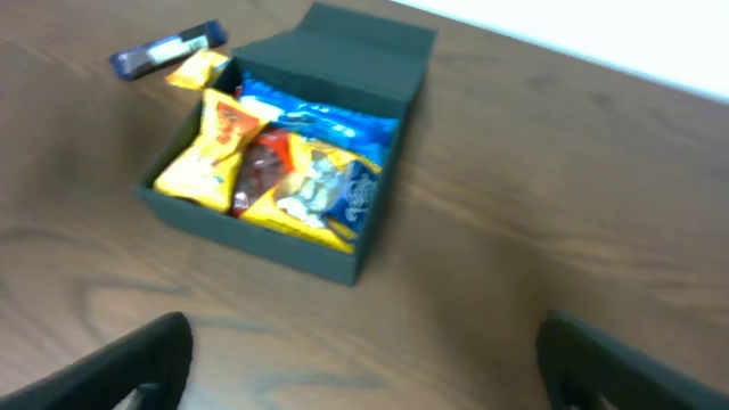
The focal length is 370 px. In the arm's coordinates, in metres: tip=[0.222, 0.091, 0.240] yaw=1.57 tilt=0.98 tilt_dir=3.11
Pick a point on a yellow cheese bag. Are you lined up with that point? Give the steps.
Yellow cheese bag: at (312, 208)
Going straight down, the gripper lands at: (348, 400)
Error right in the image: about -0.037 m
Error up in the image: about 0.149 m
Image right, in the arm's axes = (cos(yaw), sin(yaw)) = (cos(1.57), sin(1.57)) = (0.001, 1.000)
Image up, in the arm's axes = (-sin(yaw), cos(yaw)) = (-1.000, 0.001)
Move = error right * image right + error up * image up = -0.037 * (0.001, 1.000) + 0.149 * (-1.000, 0.001) = (-0.149, -0.037) m
Target = tip + move = (0.222, 0.091) + (-0.149, -0.037) = (0.073, 0.054) m
Length of the move = sqrt((-0.149)^2 + (-0.037)^2) = 0.154 m
Lined up (within 0.02 m)? 0.154 >= 0.02, so no
